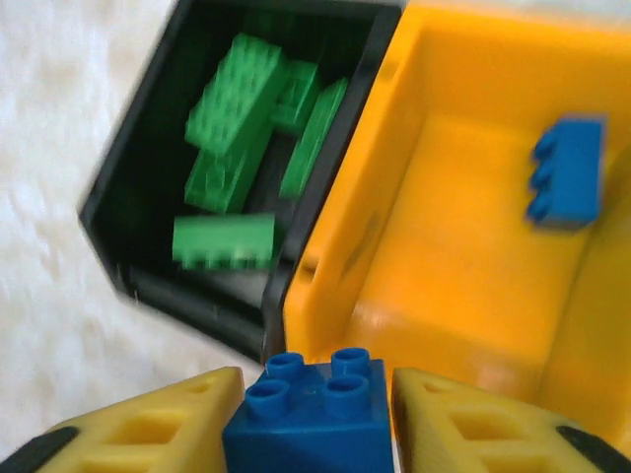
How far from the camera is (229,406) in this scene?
0.251 feet

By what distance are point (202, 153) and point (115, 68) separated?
0.150 m

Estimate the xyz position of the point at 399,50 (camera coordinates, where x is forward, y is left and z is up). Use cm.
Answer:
(16.0, -3.5, 7.9)

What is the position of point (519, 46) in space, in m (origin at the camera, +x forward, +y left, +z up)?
(0.152, -0.080, 0.077)

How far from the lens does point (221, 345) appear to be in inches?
8.27

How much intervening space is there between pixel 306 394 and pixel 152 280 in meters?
0.162

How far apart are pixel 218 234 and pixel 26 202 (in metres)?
0.209

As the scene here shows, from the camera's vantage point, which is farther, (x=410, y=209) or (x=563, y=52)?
(x=410, y=209)

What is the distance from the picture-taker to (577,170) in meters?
0.173

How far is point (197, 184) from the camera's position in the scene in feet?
0.791

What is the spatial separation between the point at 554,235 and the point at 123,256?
0.756ft

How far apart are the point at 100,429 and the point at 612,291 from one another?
0.170m

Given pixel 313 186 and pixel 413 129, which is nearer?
pixel 313 186

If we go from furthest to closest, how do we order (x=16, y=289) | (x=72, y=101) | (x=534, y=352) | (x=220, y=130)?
(x=72, y=101) > (x=16, y=289) > (x=220, y=130) > (x=534, y=352)

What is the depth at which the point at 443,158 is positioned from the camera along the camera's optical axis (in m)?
0.223

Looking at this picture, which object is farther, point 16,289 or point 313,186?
point 16,289

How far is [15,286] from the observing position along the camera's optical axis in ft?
0.983

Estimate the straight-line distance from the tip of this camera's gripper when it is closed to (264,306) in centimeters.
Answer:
6.7

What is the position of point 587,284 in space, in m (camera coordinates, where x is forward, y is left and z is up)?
(0.173, -0.122, -0.020)

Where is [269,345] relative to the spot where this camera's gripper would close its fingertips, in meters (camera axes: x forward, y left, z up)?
(0.082, 0.021, -0.012)

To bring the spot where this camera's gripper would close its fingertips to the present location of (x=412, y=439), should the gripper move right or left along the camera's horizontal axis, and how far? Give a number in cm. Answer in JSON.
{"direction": "right", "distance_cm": 1.8}

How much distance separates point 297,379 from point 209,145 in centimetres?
16.5

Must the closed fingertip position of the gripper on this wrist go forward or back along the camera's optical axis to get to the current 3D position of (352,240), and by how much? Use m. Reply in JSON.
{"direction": "forward", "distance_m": 0.079}

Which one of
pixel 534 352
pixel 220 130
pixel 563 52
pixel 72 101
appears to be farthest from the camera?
pixel 72 101

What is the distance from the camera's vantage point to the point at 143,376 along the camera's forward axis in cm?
25.3

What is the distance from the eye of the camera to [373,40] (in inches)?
6.50

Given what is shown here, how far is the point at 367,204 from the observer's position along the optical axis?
0.174 meters
